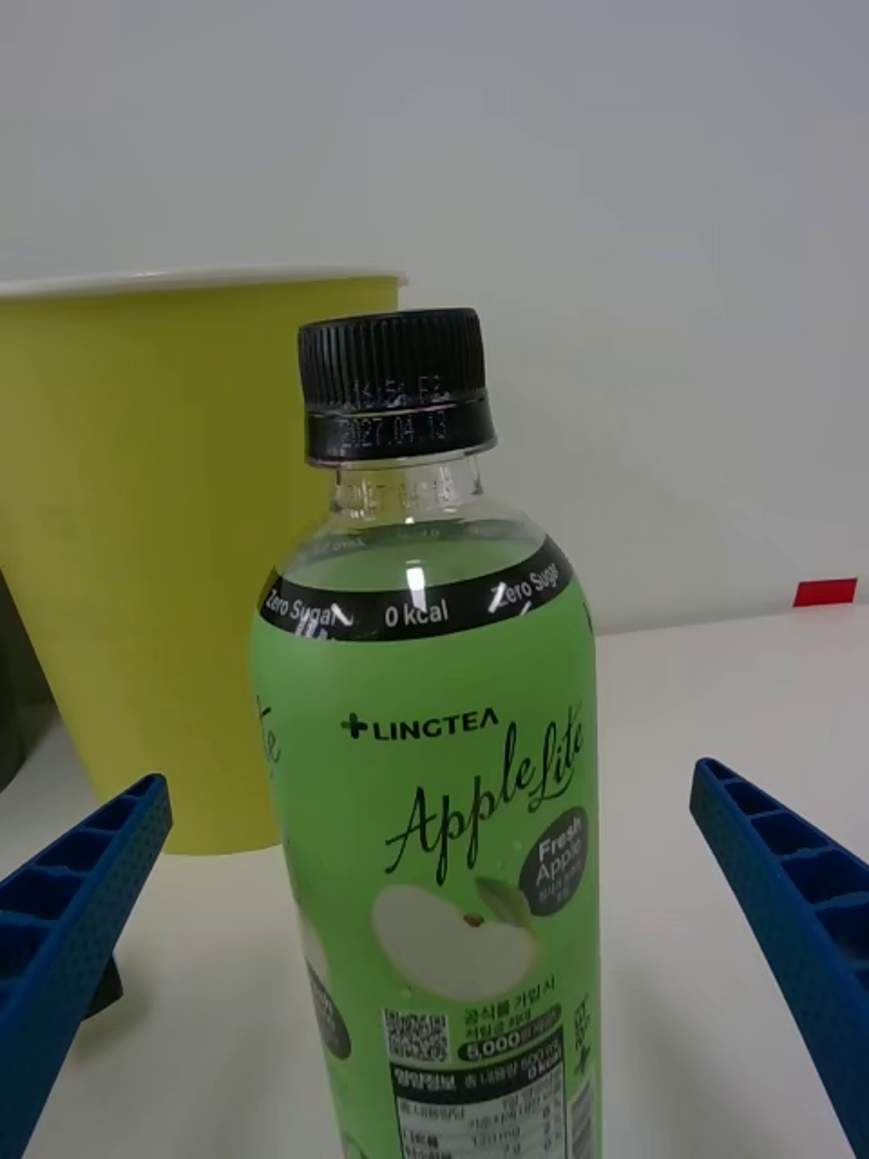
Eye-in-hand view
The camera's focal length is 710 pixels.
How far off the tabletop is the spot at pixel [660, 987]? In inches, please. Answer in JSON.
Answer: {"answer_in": 0.0}
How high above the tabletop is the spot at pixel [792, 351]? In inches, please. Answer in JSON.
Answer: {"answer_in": 6.9}
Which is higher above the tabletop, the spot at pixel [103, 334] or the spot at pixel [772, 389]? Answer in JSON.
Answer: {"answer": "spot at pixel [103, 334]"}
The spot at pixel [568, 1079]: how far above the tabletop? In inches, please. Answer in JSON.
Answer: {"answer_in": 2.5}
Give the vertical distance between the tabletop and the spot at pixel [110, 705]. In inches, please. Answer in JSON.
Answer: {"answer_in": 3.0}
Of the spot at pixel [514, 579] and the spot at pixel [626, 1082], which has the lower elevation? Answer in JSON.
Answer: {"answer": "spot at pixel [626, 1082]"}
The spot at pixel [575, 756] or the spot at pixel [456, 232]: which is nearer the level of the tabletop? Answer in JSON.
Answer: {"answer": "spot at pixel [575, 756]"}
